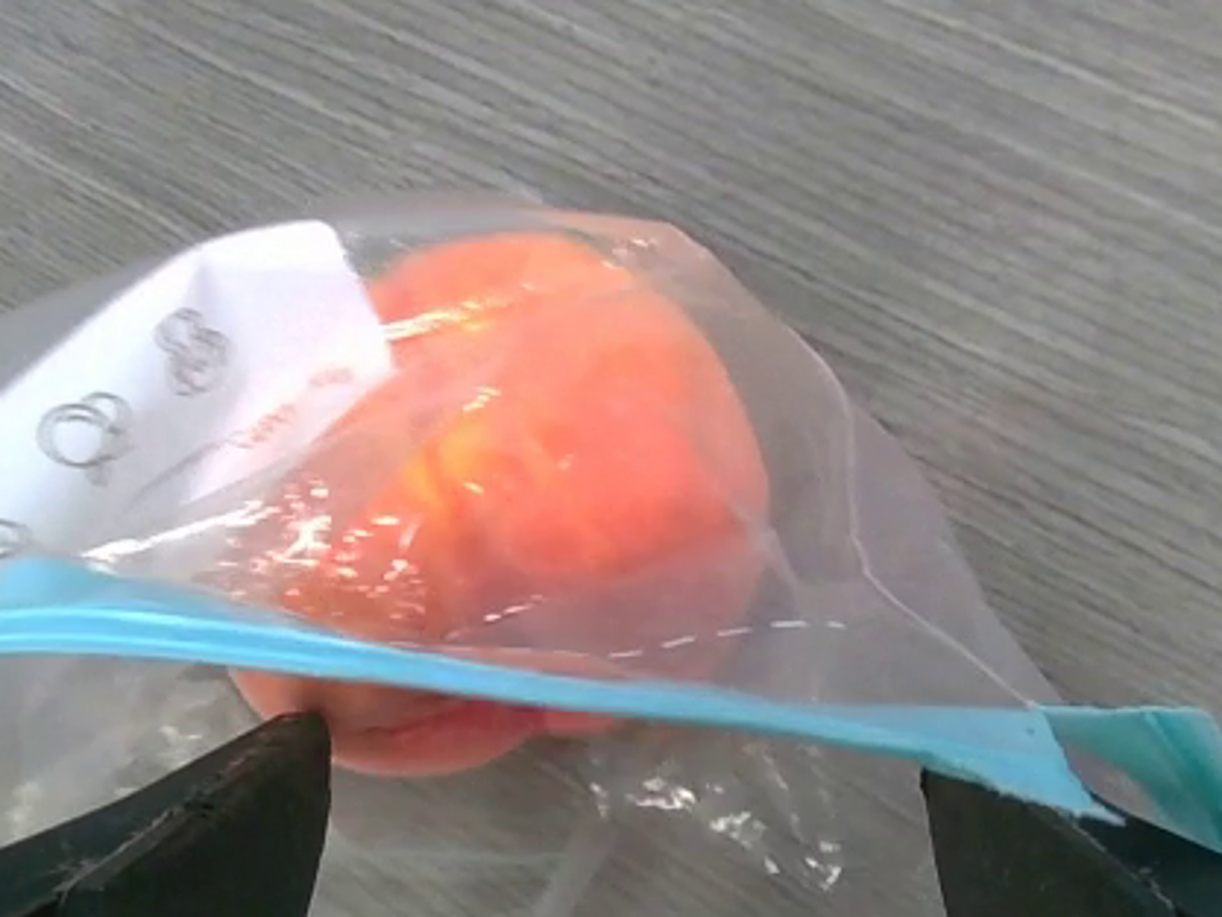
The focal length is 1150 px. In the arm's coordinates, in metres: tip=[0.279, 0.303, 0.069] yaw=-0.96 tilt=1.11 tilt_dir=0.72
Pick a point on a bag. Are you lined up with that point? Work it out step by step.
Bag: at (482, 484)
Going straight down, the gripper lands at: (688, 783)
Offset right in the picture ~ -0.012 m
Offset up in the picture ~ 0.030 m
Picture right, in the arm's axes = (cos(yaw), sin(yaw)) = (cos(-0.96), sin(-0.96)) = (0.574, -0.819)
Picture up, in the arm's axes = (-sin(yaw), cos(yaw)) = (0.819, 0.574)
Move = offset right * picture right + offset up * picture up = -0.012 * (0.574, -0.819) + 0.030 * (0.819, 0.574) = (0.018, 0.027) m
Goal = tip + move = (0.279, 0.303) + (0.018, 0.027) = (0.297, 0.330) m
Distance to move = sqrt(0.018**2 + 0.027**2) = 0.032 m
Lined up (within 0.02 m)? 0.032 >= 0.02, so no
